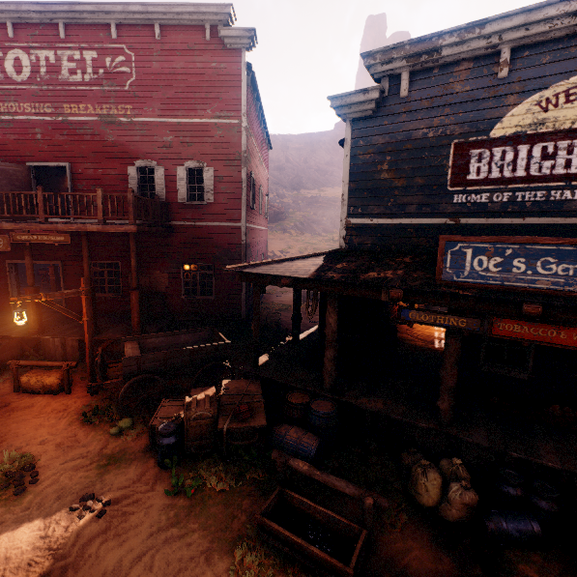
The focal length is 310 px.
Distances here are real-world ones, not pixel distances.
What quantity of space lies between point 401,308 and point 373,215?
119 inches

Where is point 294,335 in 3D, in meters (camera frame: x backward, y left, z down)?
(-10.35, -0.20, 1.57)

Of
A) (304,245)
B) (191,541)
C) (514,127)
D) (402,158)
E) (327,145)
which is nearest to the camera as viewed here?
(191,541)

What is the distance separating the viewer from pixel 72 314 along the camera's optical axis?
8.26 meters

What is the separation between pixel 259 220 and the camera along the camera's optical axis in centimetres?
1836

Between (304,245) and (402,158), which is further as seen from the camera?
(304,245)

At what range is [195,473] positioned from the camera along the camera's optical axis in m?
6.12

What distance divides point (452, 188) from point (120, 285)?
1290 centimetres

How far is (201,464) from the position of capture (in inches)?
246

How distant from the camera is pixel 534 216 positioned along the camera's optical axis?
20.9 feet

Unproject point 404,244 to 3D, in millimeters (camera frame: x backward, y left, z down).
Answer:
(-7719, -2893, -1117)

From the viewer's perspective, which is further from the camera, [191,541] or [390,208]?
[390,208]

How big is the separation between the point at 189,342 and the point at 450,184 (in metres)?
8.38

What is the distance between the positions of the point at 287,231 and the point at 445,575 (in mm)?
39747

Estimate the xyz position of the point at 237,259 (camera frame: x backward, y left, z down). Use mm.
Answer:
(-13043, 2163, -1242)

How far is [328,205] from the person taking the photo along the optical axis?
5092 centimetres

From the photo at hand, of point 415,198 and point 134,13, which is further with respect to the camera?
point 134,13

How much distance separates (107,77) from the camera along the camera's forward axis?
11.9 metres

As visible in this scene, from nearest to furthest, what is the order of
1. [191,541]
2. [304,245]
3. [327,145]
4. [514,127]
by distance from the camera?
[191,541] → [514,127] → [304,245] → [327,145]

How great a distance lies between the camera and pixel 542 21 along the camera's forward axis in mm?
5745

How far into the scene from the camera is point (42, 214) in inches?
382

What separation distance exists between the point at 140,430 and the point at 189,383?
97.2 inches

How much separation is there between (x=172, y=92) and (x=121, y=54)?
7.67 feet
